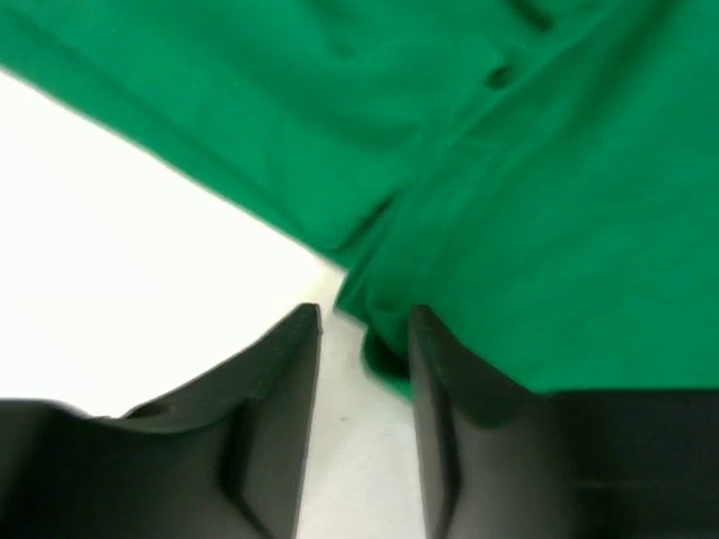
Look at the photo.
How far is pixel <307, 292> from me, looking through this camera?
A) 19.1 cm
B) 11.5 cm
A)
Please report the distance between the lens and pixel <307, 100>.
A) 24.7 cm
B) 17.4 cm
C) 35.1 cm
B)
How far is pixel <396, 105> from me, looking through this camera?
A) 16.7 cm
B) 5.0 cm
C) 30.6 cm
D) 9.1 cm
A)
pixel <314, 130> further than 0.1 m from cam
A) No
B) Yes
B)
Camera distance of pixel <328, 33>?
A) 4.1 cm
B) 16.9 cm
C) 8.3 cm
B)
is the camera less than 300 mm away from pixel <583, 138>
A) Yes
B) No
A)
